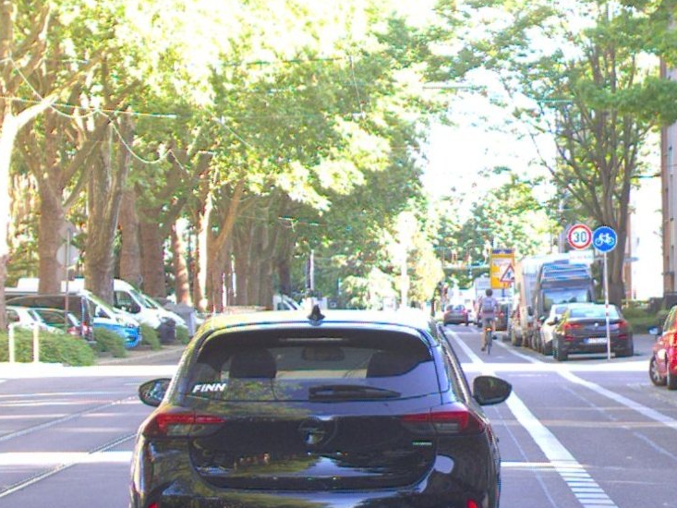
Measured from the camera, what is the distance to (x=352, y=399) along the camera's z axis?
1376 cm

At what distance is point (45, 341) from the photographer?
248 feet

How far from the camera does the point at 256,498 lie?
1376 centimetres

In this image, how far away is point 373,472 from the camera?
13693 mm

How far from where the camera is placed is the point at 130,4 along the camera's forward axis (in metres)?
75.5

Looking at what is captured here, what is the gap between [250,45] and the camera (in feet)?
256

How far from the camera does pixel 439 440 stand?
44.9ft
